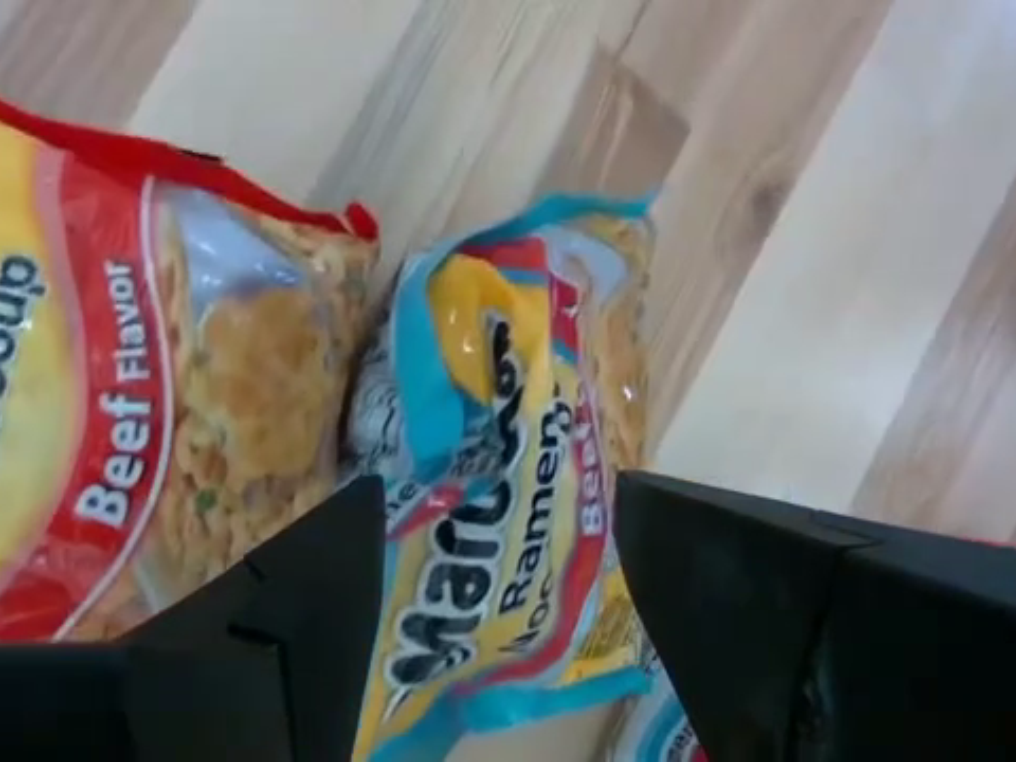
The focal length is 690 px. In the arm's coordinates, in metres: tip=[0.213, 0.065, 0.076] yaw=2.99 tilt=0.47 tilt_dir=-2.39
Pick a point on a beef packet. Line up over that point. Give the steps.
Beef packet: pixel (498, 409)
Going straight down, the gripper lands at: (458, 492)
Offset right in the picture ≈ 0.008 m
Offset up in the picture ≈ 0.016 m
Picture right, in the arm's axes = (cos(yaw), sin(yaw)) = (cos(2.99), sin(2.99)) = (-0.989, 0.151)
Picture up, in the arm's axes = (-sin(yaw), cos(yaw)) = (-0.151, -0.989)
Move = offset right × picture right + offset up × picture up = 0.008 × (-0.989, 0.151) + 0.016 × (-0.151, -0.989) = (-0.010, -0.015) m
New position = tip + move = (0.213, 0.065) + (-0.010, -0.015) = (0.203, 0.050) m
Length of the move = √((-0.010)² + (-0.015)²) = 0.018 m
Lined up before the move (within 0.02 m)? 0.018 < 0.02, so yes
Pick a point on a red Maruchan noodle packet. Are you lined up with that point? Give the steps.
Red Maruchan noodle packet: pixel (60, 316)
Going straight down, the gripper lands at: (458, 492)
Offset right in the picture ≈ -0.072 m
Offset up in the picture ≈ 0.034 m
Picture right, in the arm's axes = (cos(yaw), sin(yaw)) = (cos(2.99), sin(2.99)) = (-0.989, 0.151)
Picture up, in the arm's axes = (-sin(yaw), cos(yaw)) = (-0.151, -0.989)
Move = offset right × picture right + offset up × picture up = -0.072 × (-0.989, 0.151) + 0.034 × (-0.151, -0.989) = (0.066, -0.044) m
New position = tip + move = (0.213, 0.065) + (0.066, -0.044) = (0.279, 0.021) m
Length of the move = √(0.066² + (-0.044)²) = 0.079 m
Lined up (within 0.02 m)? 0.079 ≥ 0.02, so no
